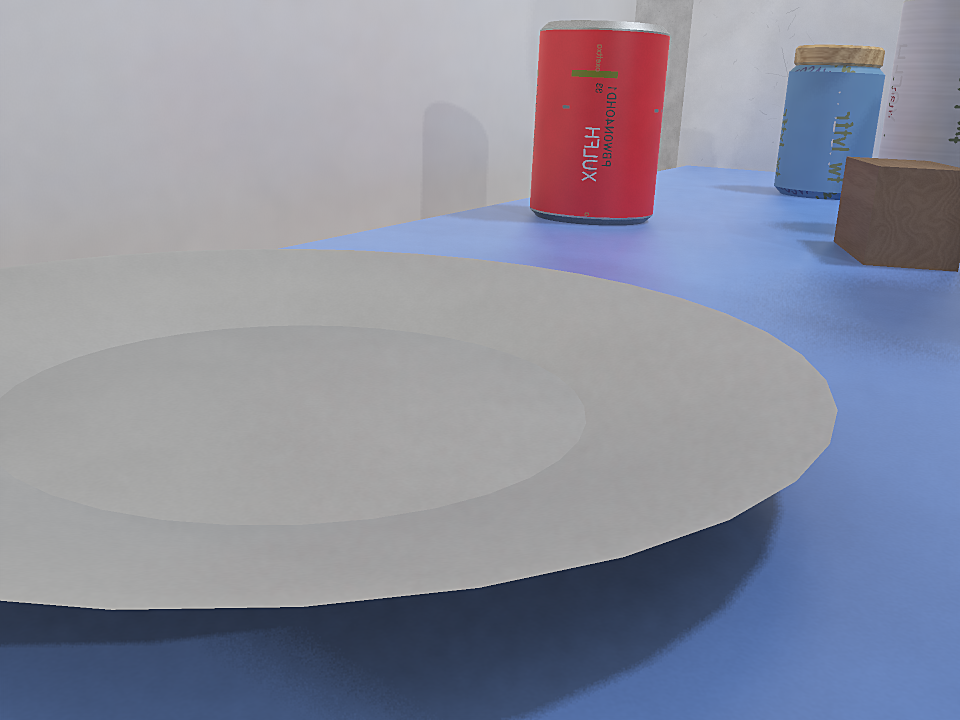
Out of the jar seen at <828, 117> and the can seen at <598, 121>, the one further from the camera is the jar.
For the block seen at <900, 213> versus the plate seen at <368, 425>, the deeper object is the block.
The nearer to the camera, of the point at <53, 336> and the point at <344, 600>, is the point at <344, 600>.
